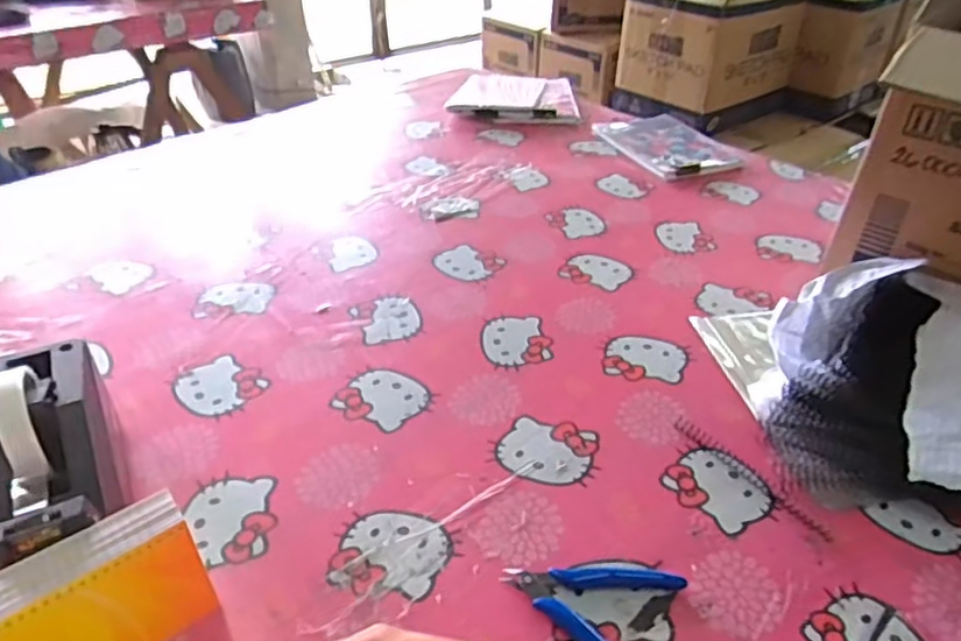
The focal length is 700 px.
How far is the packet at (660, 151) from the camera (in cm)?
116.7
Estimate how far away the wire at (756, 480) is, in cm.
58.0
